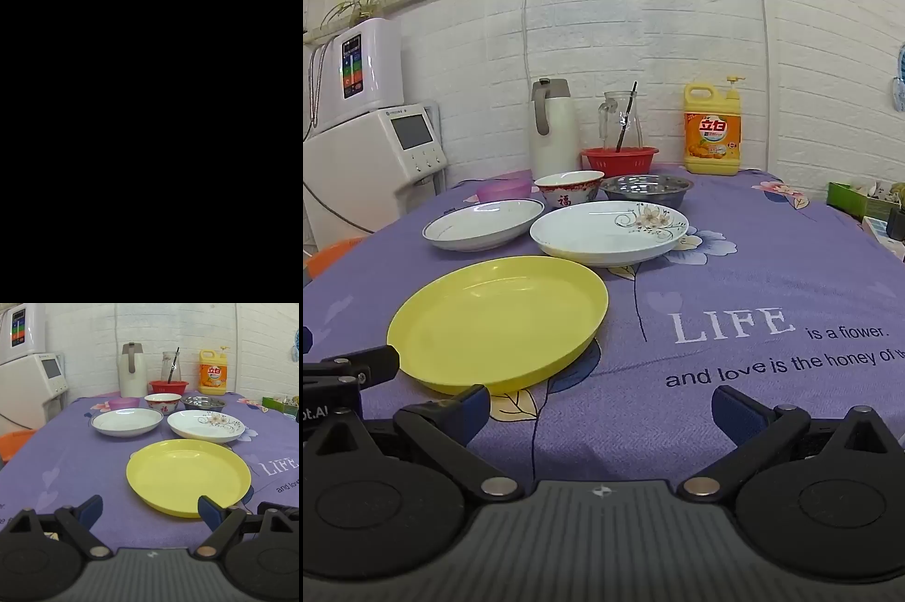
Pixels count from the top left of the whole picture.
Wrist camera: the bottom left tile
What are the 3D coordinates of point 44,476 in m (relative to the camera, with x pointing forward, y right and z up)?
(0.276, -0.181, -0.041)

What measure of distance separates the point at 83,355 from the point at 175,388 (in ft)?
1.668

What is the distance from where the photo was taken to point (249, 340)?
31.53 inches

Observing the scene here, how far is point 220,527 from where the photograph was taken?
75 millimetres

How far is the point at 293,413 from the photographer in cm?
80.4

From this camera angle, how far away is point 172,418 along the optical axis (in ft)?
1.387

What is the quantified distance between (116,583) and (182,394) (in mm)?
830

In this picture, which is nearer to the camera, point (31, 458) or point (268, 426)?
point (31, 458)

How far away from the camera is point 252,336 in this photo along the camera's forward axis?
78.7 cm

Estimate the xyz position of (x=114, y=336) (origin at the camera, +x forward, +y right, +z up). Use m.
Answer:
(0.773, -0.181, 0.585)

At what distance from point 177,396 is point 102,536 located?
47.8 centimetres

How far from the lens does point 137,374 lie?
73.7cm

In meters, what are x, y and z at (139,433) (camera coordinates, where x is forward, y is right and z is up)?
(0.379, -0.022, 0.040)

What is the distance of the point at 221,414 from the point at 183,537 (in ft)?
1.199

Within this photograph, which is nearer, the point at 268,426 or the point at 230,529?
the point at 230,529

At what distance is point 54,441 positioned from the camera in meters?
0.403

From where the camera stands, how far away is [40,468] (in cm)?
29.9

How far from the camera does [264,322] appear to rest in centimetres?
73.6

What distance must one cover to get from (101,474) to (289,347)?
137.0cm

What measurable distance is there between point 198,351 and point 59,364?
73.8cm

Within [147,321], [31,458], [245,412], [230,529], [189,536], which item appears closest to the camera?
[230,529]

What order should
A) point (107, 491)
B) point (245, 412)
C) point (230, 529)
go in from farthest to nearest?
point (245, 412) > point (107, 491) > point (230, 529)

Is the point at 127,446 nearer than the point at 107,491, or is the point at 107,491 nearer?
the point at 107,491
